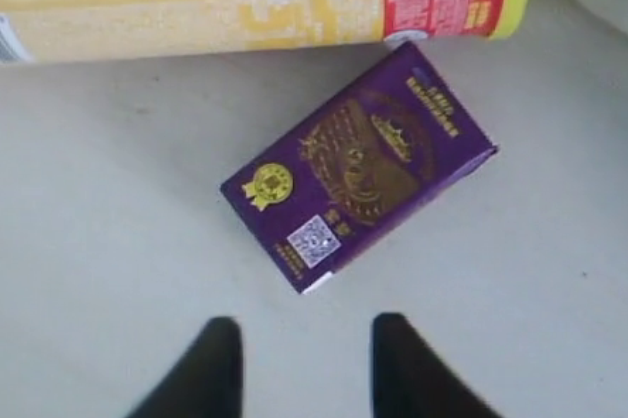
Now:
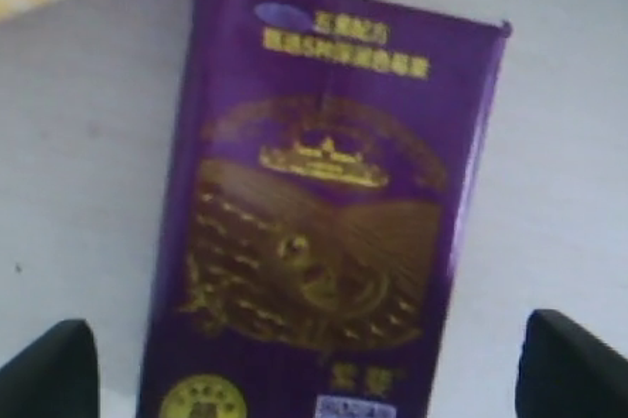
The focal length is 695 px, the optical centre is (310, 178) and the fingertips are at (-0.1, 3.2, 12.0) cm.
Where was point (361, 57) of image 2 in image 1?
[436, 112]
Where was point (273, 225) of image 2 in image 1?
[356, 141]
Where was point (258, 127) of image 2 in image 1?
[380, 104]
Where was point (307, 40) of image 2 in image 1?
[422, 92]
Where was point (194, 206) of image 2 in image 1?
[336, 110]
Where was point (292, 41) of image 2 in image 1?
[416, 88]
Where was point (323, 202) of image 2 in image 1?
[380, 149]
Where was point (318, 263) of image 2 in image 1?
[360, 168]
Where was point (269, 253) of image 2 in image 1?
[346, 149]
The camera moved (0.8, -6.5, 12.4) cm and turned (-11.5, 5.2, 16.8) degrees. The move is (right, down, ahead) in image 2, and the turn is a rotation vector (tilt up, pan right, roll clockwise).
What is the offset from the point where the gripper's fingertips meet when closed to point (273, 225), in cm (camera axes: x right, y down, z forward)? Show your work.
Same point in image 1: (356, 141)
Lens distortion: small
Corrected for the turn = (356, 141) rotated by (11.5, -5.2, -16.8) degrees = (260, -3)
Shift in y = -3 - 225 = -228 px
Pixels from centre = -3 - 178 = -181 px
Depth = (focal length × move down - pixels from centre × move ahead) / shift = (695 × (-6.5) - (-181) × 12.4) / (-228) = (-4517.5 - (-2244.4)) / (-228) = -2273.1 / (-228) = 10.0 cm
Right of the camera = (x - centre x) × depth / focal length = (273 - 310) × 10.0 / 695 = -0.5 cm
Down from the camera = (y - centre y) × depth / focal length = (225 - 178) × 10.0 / 695 = 0.7 cm
From the fingertips = (right, down, depth) - fingertips = (-0.5, 0.7, 10.0) - (-0.1, 3.2, 12.0) = (-0.4, -2.5, -2.0) cm
Would the fingertips close on that exact spot? no
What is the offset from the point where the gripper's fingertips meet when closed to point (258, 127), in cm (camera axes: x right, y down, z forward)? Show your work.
Same point in image 1: (380, 104)
Lens distortion: small
Corrected for the turn = (380, 104) rotated by (11.5, -5.2, -16.8) degrees = (273, -48)
Shift in y = -48 - 127 = -175 px
Pixels from centre = -48 - 178 = -226 px
Depth = (focal length × move down - pixels from centre × move ahead) / shift = (695 × (-6.5) - (-226) × 12.4) / (-175) = (-4517.5 - (-2802.4)) / (-175) = -1715.1 / (-175) = 9.8 cm
Right of the camera = (x - centre x) × depth / focal length = (258 - 310) × 9.8 / 695 = -0.7 cm
Down from the camera = (y - centre y) × depth / focal length = (127 - 178) × 9.8 / 695 = -0.7 cm
From the fingertips = (right, down, depth) - fingertips = (-0.7, -0.7, 9.8) - (-0.1, 3.2, 12.0) = (-0.6, -3.9, -2.2) cm
Would the fingertips close on that exact spot? no
